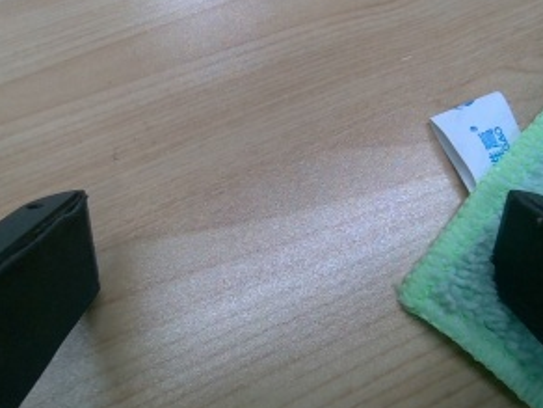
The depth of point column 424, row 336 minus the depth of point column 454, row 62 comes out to -3.3 cm.
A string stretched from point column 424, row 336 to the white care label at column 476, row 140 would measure 5.6 cm.
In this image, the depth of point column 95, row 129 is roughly 11.5 cm.
